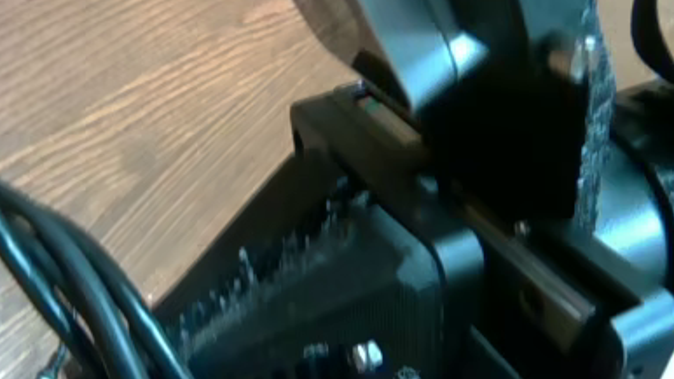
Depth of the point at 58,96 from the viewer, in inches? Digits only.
17.8
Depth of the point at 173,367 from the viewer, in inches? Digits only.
4.0
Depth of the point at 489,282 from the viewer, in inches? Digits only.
4.3
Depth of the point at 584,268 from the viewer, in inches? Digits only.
3.9
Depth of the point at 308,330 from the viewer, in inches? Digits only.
4.0
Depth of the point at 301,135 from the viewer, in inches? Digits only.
5.6
